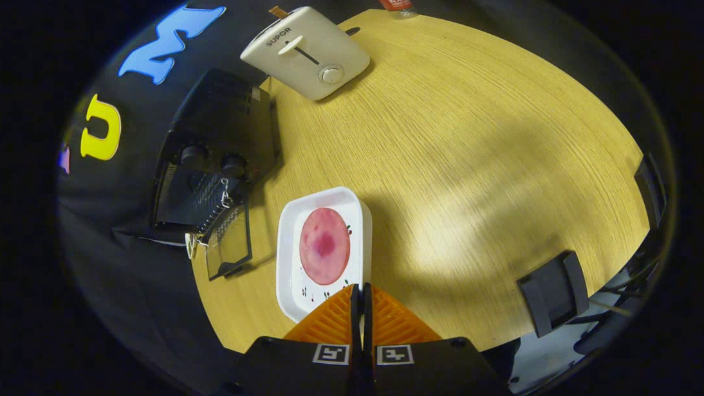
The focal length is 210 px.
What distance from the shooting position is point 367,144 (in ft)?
0.747

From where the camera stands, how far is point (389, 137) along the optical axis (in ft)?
0.696

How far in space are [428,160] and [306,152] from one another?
7.18 inches

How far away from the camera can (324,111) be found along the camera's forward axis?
298 mm

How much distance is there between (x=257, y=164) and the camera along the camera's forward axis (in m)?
0.294

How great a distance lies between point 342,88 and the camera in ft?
0.963

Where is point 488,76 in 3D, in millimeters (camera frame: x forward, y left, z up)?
(154, -149, 161)

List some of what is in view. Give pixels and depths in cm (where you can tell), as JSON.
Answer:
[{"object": "black toaster oven", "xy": [221, 121], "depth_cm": 24.1}, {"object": "wire rack", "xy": [199, 195]}, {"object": "black clamp", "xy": [553, 292]}, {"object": "white pop-up toaster", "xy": [307, 52], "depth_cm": 19.6}, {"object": "wooden table", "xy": [465, 160], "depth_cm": 16.0}, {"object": "white rectangular tray", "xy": [291, 283], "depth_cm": 20.7}]

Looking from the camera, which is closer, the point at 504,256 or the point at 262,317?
the point at 504,256

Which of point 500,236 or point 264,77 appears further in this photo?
point 264,77

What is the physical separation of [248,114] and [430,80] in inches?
11.45

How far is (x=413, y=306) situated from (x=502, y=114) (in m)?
0.222

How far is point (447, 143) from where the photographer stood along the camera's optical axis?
17.2cm

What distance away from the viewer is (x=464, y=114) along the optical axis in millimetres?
167

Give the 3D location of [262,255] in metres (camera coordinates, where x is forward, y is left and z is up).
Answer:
(0.302, 0.146, -0.105)

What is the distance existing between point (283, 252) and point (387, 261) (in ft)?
0.386

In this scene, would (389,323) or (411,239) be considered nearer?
(389,323)

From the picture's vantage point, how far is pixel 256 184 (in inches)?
14.44
